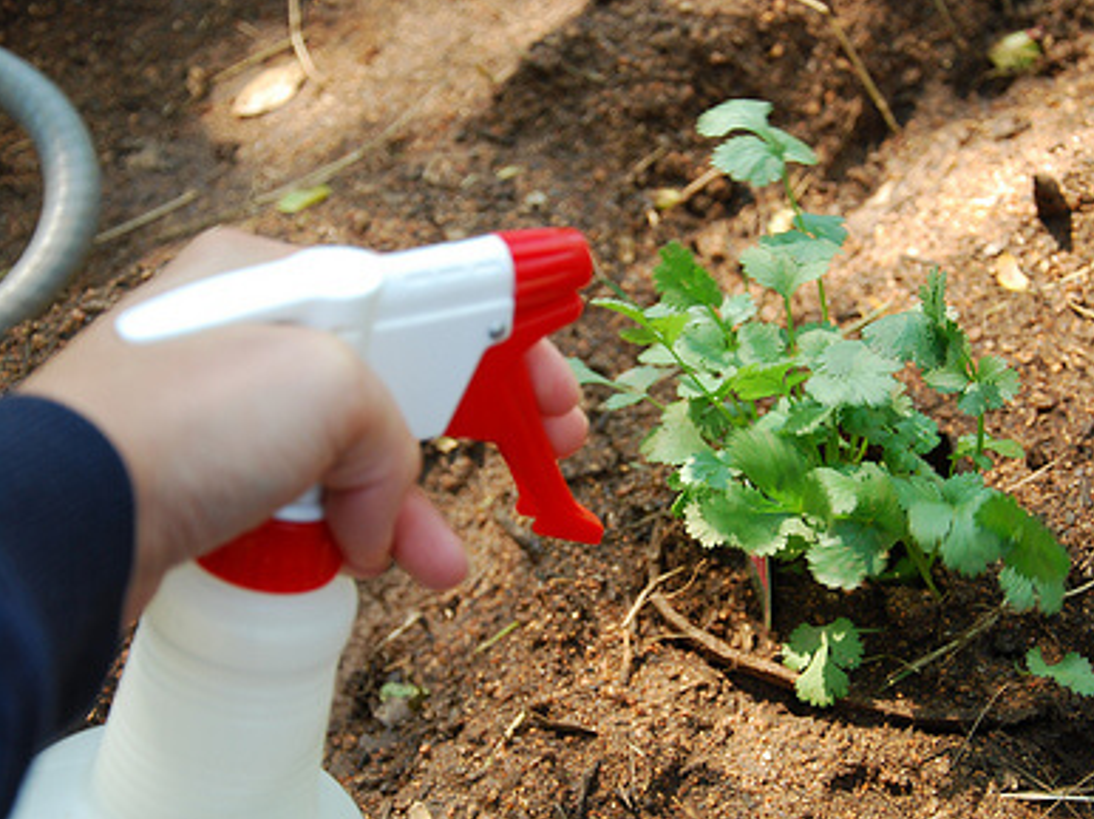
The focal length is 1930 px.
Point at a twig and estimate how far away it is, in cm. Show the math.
Pixel: (789, 678)
Opposite edges: (650, 602), (1030, 718)
Size in pixels = √((1030 − 650)² + (718 − 602)²) = 397 px
True size ≈ 12.7 cm
Depth = focal length × true size ÷ size in pixels = 1930 × 12.7 ÷ 397 = 61.7 cm
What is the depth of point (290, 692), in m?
0.45
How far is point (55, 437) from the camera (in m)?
0.41
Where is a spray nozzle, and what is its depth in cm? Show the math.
Pixel: (420, 361)
Opposite edges: (126, 338), (579, 310)
Size in pixels = √((579 − 126)² + (338 − 310)²) = 454 px
True size ≈ 10.6 cm
Depth = focal length × true size ÷ size in pixels = 1930 × 10.6 ÷ 454 = 45.1 cm
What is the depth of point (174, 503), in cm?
41.7
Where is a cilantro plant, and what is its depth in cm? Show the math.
Pixel: (823, 418)
Opposite edges: (698, 123), (1010, 605)
Size in pixels = √((1010 − 698)² + (605 − 123)²) = 574 px
True size ≈ 17.5 cm
Depth = focal length × true size ÷ size in pixels = 1930 × 17.5 ÷ 574 = 58.8 cm
